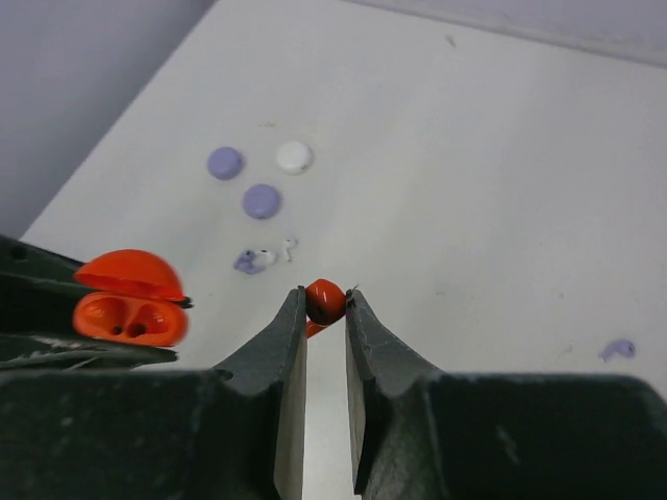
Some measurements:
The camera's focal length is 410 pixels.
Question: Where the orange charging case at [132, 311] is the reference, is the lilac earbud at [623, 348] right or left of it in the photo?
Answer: right

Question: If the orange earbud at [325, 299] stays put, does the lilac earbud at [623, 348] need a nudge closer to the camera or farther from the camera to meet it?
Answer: closer

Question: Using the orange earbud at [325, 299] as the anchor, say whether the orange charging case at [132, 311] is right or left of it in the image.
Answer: left

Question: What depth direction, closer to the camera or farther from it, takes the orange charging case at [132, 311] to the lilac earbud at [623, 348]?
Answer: farther

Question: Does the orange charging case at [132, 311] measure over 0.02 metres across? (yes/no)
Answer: yes

